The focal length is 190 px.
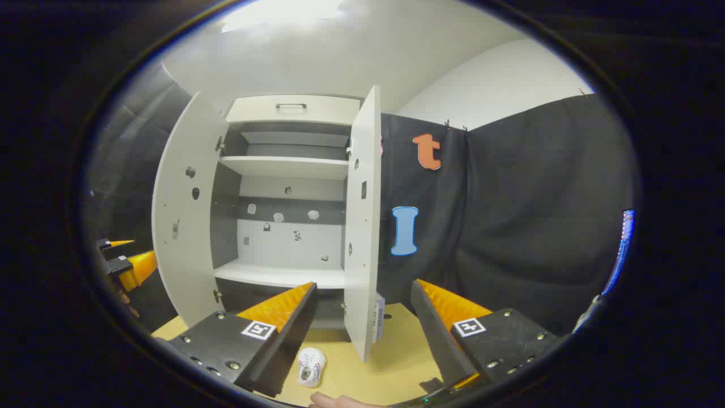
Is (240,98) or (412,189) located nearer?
(240,98)

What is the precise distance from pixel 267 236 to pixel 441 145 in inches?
47.14

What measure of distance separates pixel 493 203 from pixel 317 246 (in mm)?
977

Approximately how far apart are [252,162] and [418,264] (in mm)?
1037

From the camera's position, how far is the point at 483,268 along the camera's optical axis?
815mm

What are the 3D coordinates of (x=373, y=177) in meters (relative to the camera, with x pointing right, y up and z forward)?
(0.018, 0.064, 0.322)

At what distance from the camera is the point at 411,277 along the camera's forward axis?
1010 millimetres

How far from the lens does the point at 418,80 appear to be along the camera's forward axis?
1.426 m

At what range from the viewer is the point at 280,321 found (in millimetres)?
78

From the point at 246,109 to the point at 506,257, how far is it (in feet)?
4.583

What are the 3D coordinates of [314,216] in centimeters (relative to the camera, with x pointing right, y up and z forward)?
(-22.8, -4.1, 81.1)

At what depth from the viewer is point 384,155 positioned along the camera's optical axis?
0.978 metres

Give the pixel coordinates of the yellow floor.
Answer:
[396,362]

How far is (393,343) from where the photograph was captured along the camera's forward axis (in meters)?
0.504

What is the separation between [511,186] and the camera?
0.725 meters

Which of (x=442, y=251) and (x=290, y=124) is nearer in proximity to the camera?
(x=290, y=124)

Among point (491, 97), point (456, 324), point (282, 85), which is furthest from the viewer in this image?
point (282, 85)

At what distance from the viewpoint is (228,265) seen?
1.797ft
